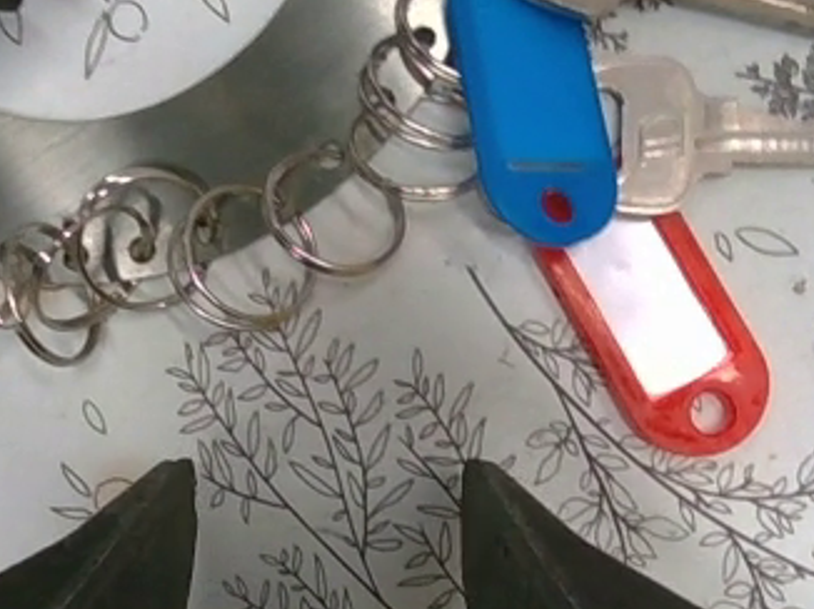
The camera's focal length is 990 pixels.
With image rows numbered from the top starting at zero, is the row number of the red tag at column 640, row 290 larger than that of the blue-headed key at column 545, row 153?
Yes

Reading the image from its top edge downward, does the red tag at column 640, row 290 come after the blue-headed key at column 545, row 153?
Yes

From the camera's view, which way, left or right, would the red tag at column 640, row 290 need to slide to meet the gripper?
Left

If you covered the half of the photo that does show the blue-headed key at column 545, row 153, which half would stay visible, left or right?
Left

